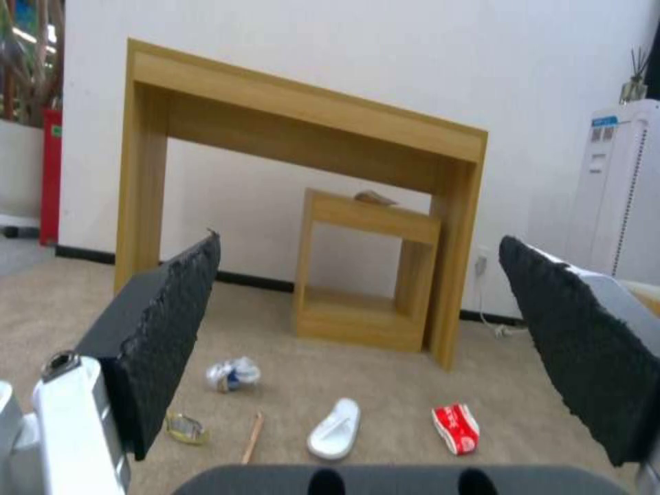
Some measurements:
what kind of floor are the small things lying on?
they're lying on a beige, carpet-like floor indoors.

Tell me how far it is between the stick at (253, 436) and point (297, 20). No need to be exact. Reply in plain English.
I get 5 ft.

For my depth test, please say which of point (106, 100) and the stick at (253, 436) is the farther object. Reply in plain English.
It would be point (106, 100).

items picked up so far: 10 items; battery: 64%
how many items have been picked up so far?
10 items

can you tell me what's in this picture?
a gripper's two dark, rough-edged fingers frame a room with a wooden desk-like frame, a smaller wooden stool under it, and a few items scattered on the floor, including a white slipper and a crumpled red and white item.

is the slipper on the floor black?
no, it's white

